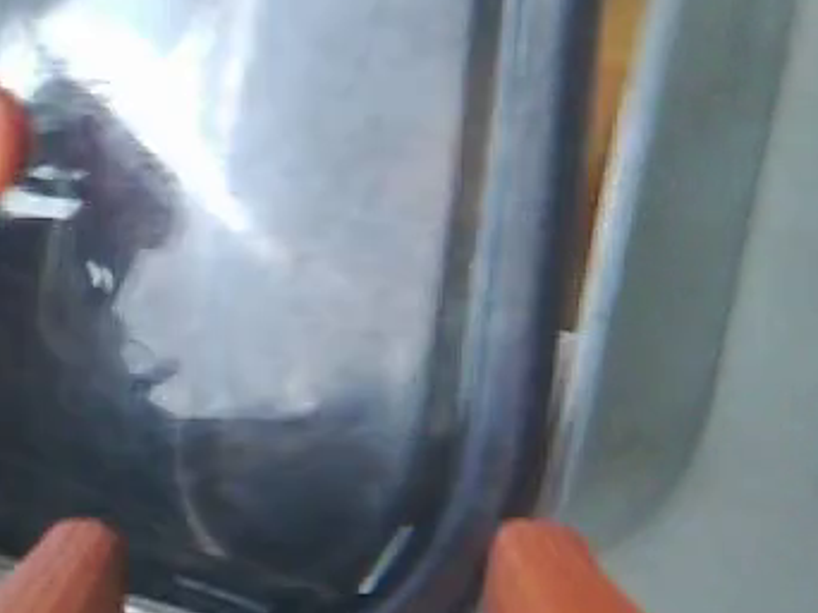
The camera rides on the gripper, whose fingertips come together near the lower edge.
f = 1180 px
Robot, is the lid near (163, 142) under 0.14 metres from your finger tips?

yes

